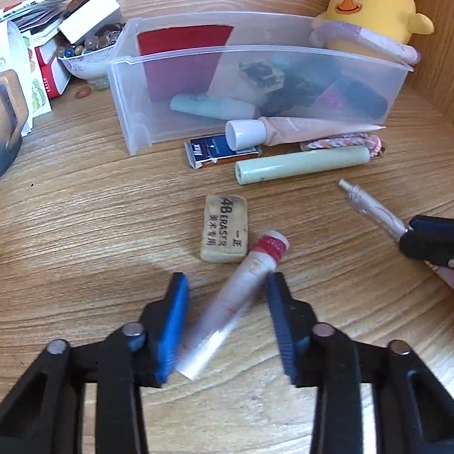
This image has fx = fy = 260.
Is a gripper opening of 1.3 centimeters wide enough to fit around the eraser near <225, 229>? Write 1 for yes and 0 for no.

0

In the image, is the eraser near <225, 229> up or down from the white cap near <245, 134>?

down

